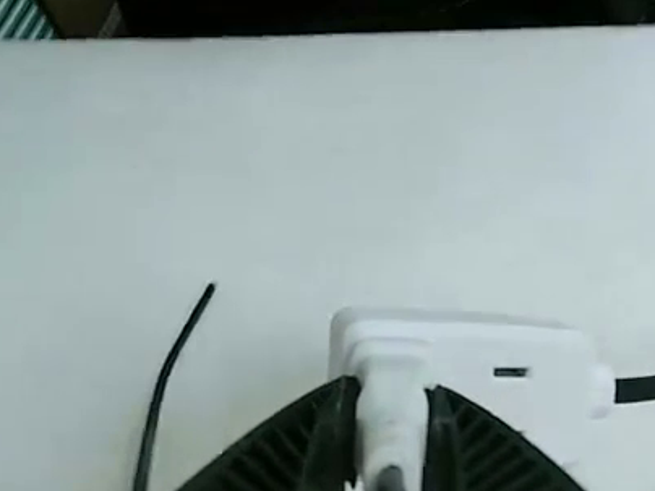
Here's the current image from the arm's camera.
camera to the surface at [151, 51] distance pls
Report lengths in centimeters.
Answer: roughly 37.5 cm
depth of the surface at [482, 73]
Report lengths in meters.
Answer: roughly 0.324 m
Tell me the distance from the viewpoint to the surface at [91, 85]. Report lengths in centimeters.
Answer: roughly 37.0 cm
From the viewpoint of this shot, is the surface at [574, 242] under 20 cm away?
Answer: no
